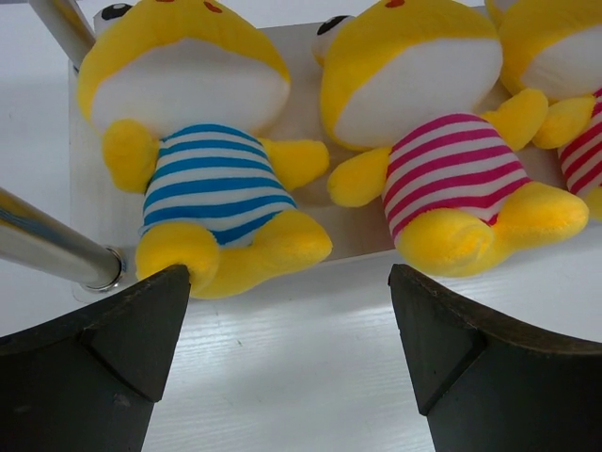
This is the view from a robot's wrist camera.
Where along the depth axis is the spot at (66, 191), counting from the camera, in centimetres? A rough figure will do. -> 31
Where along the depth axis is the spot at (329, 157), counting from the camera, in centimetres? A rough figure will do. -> 26
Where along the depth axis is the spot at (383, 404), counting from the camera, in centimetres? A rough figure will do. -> 28
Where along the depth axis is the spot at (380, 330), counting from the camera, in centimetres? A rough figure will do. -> 30
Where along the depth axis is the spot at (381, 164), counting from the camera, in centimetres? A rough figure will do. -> 21
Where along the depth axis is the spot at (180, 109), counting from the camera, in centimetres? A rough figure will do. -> 19
